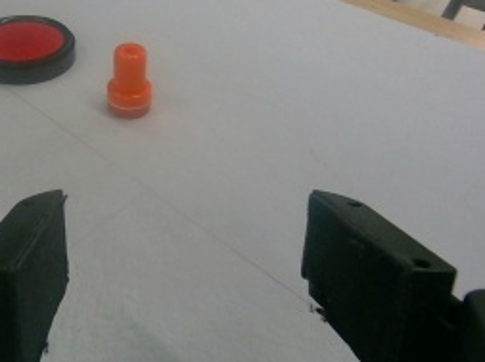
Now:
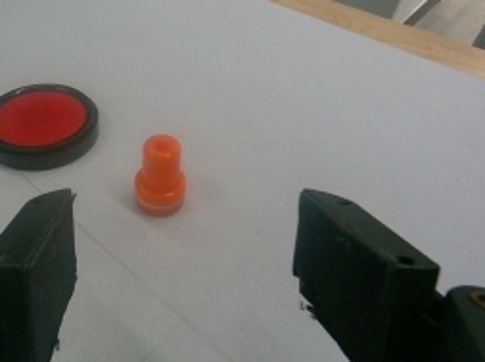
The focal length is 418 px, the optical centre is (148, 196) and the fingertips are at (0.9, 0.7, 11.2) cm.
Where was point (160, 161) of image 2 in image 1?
[129, 63]
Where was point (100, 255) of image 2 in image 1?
[75, 145]
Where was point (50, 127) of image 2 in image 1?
[31, 48]
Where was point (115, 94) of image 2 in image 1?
[91, 28]
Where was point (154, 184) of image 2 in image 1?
[123, 87]
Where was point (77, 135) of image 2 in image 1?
[56, 54]
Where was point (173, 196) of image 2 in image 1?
[140, 98]
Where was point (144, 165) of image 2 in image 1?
[115, 71]
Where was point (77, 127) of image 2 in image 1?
[56, 48]
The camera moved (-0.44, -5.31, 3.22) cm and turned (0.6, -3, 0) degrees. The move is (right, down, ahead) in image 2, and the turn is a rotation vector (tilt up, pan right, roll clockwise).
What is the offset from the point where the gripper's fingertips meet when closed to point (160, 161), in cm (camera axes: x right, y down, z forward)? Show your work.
Match in image 1: (129, 63)
Lens distortion: small
Corrected for the turn = (129, 63) rotated by (-0.6, 3, 0) degrees = (151, 68)
Disparity in y = 68 - 161 = -93 px
Pixels from centre = 68 - 196 = -128 px
Depth = (focal length · move down - pixels from centre · move ahead) / disparity = (418 · (-5.31) - (-128) · 3.22) / (-93) = (-2219.58 - (-412.16)) / (-93) = -1807.42 / (-93) = 19.4 cm
Right of the camera = (x - centre x) · depth / focal length = (160 - 148) · 19.4 / 418 = 0.6 cm
Down from the camera = (y - centre y) · depth / focal length = (161 - 196) · 19.4 / 418 = -1.6 cm
From the fingertips = (right, down, depth) - fingertips = (0.6, -1.6, 19.4) - (0.9, 0.7, 11.2) = (-0.3, -2.3, 8.2) cm
Between the fingers? no
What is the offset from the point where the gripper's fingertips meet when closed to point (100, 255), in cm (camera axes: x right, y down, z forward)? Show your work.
Match in image 1: (75, 145)
Lens distortion: small
Corrected for the turn = (75, 145) rotated by (-0.6, 3, 0) degrees = (97, 150)
Disparity in y = 150 - 255 = -105 px
Pixels from centre = 150 - 196 = -46 px
Depth = (focal length · move down - pixels from centre · move ahead) / disparity = (418 · (-5.31) - (-46) · 3.22) / (-105) = (-2219.58 - (-148.12)) / (-105) = -2071.46 / (-105) = 19.7 cm
Right of the camera = (x - centre x) · depth / focal length = (100 - 148) · 19.7 / 418 = -2.3 cm
Down from the camera = (y - centre y) · depth / focal length = (255 - 196) · 19.7 / 418 = 2.8 cm
From the fingertips = (right, down, depth) - fingertips = (-2.3, 2.8, 19.7) - (0.9, 0.7, 11.2) = (-3.2, 2.1, 8.5) cm
Between the fingers? no
